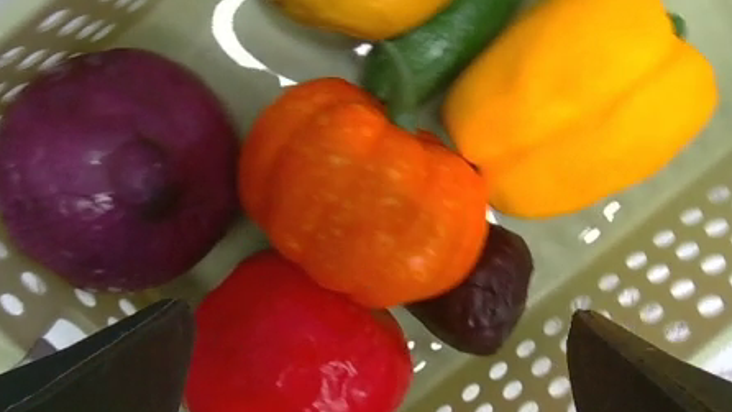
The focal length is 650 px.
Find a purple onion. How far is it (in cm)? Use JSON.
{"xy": [115, 163], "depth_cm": 18.2}
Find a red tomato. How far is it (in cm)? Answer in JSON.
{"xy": [296, 365], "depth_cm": 19.6}
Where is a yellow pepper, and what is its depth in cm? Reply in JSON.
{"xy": [581, 89], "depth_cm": 19.7}
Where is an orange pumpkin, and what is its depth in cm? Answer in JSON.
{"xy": [361, 191], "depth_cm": 17.8}
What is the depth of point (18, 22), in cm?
15.6
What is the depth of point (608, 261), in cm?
27.9
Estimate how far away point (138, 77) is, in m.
0.191
